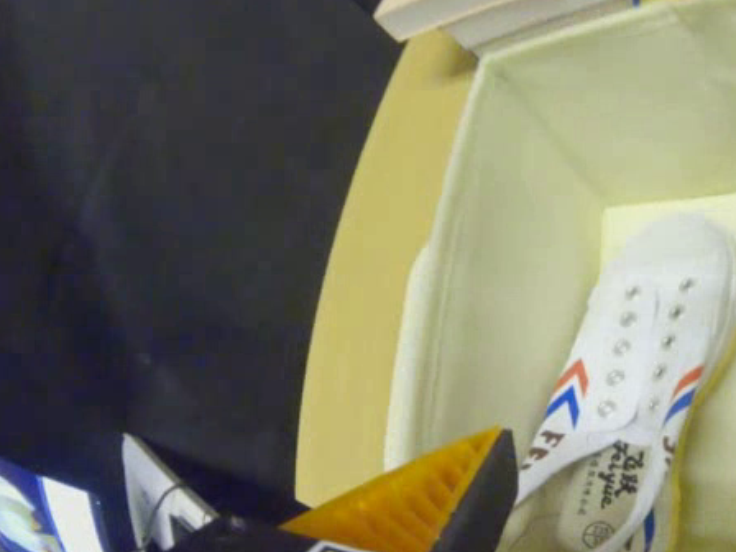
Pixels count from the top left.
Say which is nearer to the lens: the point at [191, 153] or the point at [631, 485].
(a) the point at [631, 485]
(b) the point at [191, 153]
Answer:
(a) the point at [631, 485]
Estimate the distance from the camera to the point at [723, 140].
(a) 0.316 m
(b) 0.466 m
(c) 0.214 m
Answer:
(c) 0.214 m
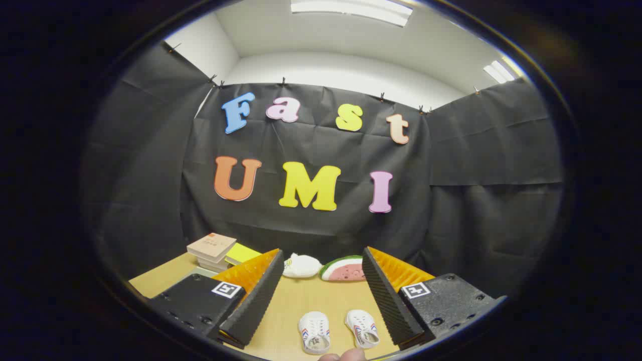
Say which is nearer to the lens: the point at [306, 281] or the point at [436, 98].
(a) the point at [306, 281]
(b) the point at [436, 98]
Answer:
(a) the point at [306, 281]
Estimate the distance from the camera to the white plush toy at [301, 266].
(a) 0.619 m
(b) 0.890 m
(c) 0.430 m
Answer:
(a) 0.619 m
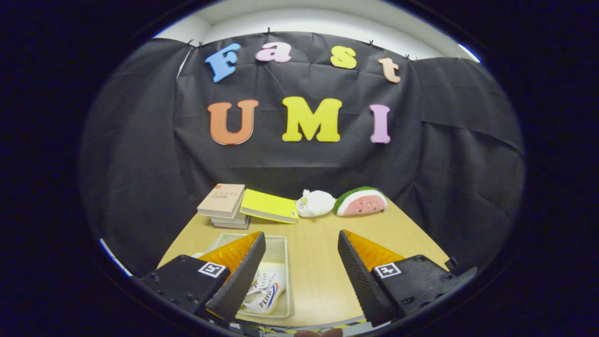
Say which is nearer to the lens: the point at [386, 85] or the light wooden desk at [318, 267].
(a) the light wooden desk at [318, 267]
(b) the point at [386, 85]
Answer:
(a) the light wooden desk at [318, 267]
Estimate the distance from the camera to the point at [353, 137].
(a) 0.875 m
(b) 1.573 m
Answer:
(a) 0.875 m
